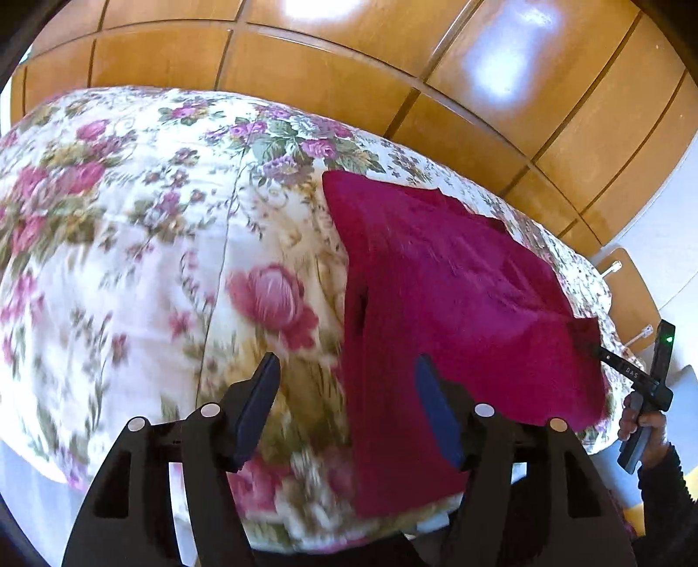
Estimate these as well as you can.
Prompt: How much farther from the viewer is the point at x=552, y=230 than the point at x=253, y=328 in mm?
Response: 606 mm

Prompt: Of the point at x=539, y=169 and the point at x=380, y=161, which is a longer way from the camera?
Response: The point at x=539, y=169

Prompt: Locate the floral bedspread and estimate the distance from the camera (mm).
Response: x=152, y=244, 158 mm

